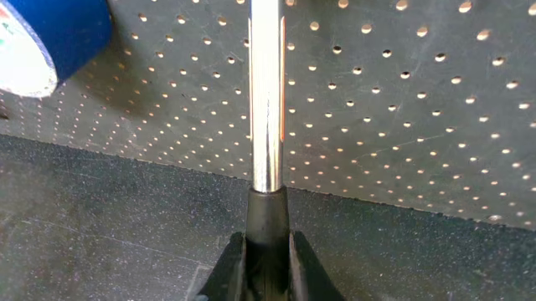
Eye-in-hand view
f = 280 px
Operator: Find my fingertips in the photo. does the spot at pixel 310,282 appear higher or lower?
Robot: lower
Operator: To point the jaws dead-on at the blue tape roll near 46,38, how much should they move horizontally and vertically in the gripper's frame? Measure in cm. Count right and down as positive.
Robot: [-11.9, -5.9]
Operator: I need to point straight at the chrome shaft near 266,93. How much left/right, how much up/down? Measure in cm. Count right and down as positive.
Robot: [+0.0, -5.1]
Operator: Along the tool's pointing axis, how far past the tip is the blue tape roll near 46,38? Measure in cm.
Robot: 8.1
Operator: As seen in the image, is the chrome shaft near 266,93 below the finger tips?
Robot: no
